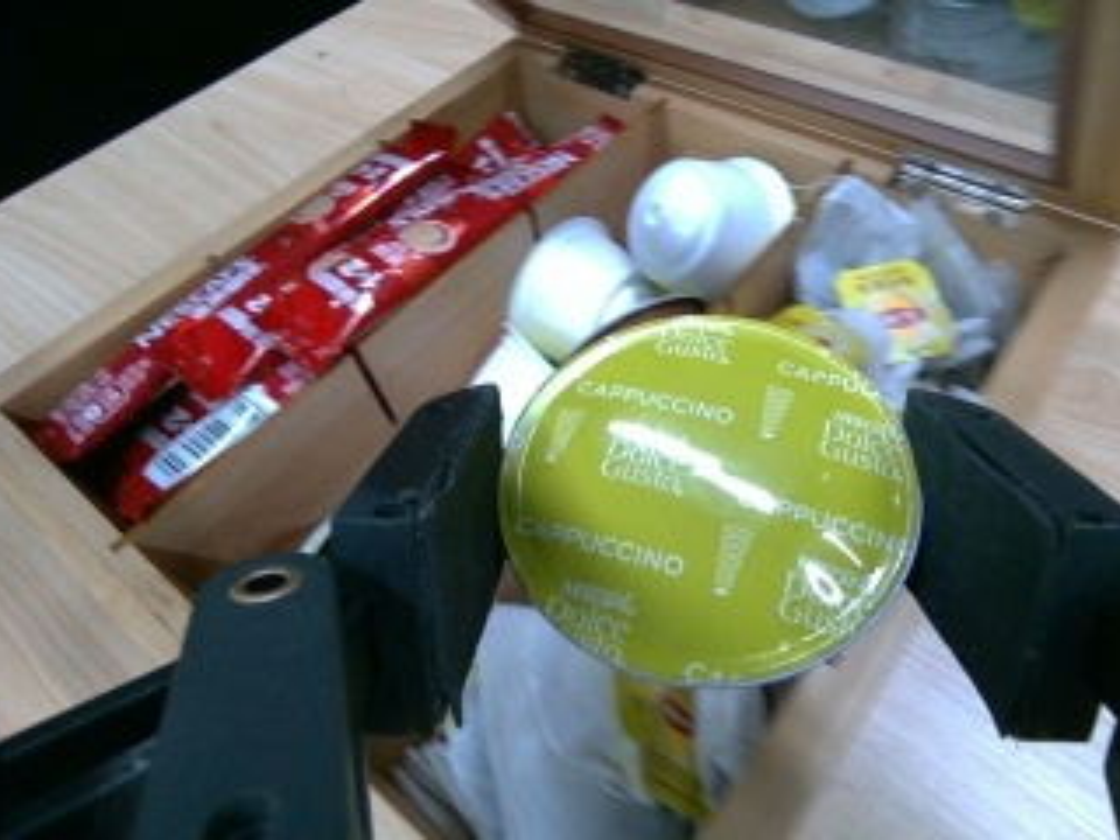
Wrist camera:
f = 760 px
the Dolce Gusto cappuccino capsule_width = 47 millimetres.
